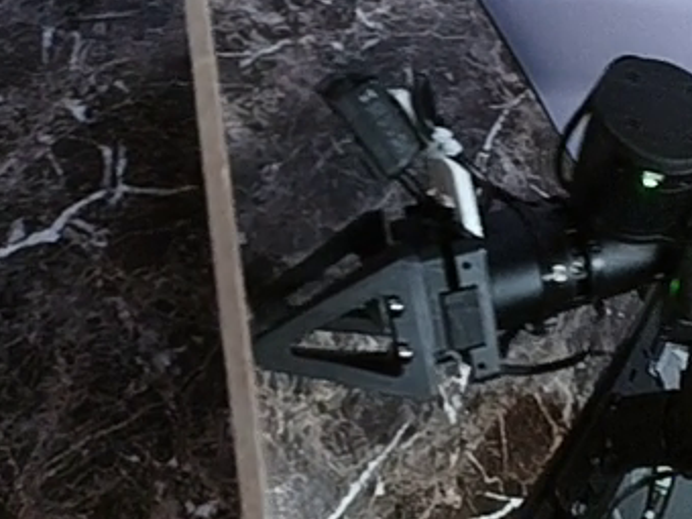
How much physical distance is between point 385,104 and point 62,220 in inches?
6.52

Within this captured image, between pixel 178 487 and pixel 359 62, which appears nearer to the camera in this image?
pixel 178 487

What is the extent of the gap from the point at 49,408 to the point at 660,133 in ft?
0.948

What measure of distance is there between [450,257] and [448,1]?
0.352 m

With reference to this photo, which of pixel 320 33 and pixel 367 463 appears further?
pixel 320 33

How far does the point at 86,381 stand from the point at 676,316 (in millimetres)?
278

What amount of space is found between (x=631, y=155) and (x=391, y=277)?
0.106 m

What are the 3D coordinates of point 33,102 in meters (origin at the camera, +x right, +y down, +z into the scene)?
(-0.158, -0.079, 0.323)

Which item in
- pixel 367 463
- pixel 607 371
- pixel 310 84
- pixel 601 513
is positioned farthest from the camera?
pixel 607 371

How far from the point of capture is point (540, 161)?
1.922 ft

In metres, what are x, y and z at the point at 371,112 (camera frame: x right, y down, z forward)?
(0.011, -0.062, 0.292)

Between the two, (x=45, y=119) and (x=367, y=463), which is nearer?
(x=45, y=119)

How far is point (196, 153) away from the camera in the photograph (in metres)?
0.378

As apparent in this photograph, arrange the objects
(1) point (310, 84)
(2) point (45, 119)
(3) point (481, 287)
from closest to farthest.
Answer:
1. (3) point (481, 287)
2. (2) point (45, 119)
3. (1) point (310, 84)

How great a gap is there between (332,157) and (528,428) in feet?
0.808

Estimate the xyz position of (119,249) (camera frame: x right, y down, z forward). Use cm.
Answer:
(-11.3, -0.4, 33.7)

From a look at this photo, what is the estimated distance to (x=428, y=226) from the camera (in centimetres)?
30.9

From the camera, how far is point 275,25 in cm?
43.5

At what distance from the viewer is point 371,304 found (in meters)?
0.313

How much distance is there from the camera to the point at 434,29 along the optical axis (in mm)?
537

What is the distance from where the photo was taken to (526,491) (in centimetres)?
48.6

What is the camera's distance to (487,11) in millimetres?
637

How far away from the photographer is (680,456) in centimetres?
47.3
